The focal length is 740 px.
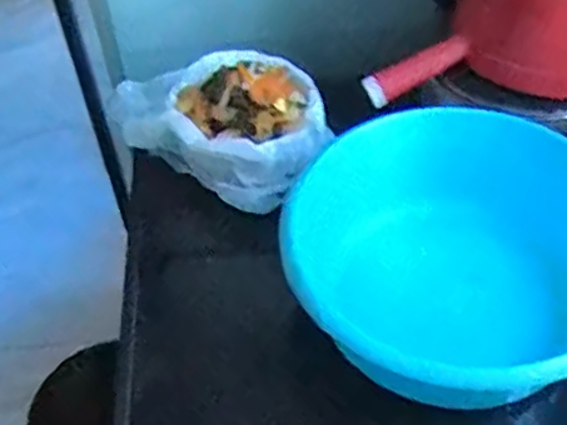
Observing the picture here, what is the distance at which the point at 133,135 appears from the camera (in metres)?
0.903

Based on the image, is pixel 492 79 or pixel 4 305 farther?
pixel 4 305

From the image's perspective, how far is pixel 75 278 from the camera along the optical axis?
1.908m

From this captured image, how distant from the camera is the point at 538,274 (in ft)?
2.487

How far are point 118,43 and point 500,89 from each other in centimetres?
52.9

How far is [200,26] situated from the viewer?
109.8 centimetres

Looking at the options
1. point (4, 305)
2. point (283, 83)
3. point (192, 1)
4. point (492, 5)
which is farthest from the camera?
point (4, 305)

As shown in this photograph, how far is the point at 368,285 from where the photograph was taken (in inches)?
28.09

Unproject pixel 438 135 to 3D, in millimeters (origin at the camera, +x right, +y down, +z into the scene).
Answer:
(153, -76, 740)

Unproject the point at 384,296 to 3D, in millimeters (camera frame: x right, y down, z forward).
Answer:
(96, 80, 709)

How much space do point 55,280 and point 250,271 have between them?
1224mm

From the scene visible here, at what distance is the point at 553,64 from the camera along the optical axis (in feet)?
2.506

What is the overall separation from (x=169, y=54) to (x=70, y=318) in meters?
0.997

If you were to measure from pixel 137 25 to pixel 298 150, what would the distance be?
37.2 centimetres

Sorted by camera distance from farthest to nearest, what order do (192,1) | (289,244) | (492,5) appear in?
(192,1) > (492,5) > (289,244)

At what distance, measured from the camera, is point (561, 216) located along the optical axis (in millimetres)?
753

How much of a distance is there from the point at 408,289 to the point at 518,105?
24.4 cm

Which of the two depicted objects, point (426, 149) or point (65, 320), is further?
point (65, 320)

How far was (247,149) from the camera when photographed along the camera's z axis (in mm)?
798

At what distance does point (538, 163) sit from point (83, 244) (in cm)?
146.7

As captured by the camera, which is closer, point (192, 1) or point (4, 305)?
point (192, 1)

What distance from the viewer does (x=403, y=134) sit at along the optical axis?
73.3 cm

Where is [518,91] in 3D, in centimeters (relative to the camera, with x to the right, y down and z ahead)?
(24.8, -12.8, 79.4)
